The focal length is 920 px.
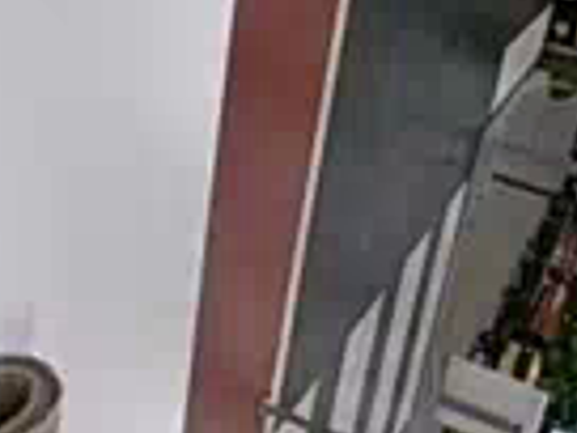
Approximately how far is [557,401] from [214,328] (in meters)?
7.970

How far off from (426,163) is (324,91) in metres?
2.062

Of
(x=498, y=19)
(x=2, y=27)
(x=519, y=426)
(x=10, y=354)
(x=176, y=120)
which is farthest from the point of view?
(x=519, y=426)

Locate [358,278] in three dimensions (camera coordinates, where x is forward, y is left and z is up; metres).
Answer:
(4.698, -0.362, -0.305)

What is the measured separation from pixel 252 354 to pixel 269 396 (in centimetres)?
44.1

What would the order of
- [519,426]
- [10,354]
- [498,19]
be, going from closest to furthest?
1. [10,354]
2. [498,19]
3. [519,426]

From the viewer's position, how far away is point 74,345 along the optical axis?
60.5 centimetres

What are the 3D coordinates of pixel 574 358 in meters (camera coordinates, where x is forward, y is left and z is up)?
(10.577, -3.313, -1.633)

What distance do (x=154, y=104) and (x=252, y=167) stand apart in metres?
2.448

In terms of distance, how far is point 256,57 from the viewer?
280.0 cm

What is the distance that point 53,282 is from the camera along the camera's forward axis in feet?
1.830

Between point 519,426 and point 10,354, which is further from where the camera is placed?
point 519,426

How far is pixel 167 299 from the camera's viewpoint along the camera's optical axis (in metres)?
0.709

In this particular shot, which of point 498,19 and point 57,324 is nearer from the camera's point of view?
point 57,324

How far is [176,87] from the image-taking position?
610 millimetres

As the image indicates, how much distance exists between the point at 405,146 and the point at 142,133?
4.189 metres

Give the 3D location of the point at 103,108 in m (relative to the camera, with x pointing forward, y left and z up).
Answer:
(0.538, 0.106, 0.063)

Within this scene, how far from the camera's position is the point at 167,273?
694mm

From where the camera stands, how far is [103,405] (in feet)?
2.208

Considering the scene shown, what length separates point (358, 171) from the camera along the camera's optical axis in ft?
13.488

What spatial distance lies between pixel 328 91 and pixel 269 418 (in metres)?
1.491

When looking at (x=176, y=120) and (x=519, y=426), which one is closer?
(x=176, y=120)

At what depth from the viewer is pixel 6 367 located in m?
0.512
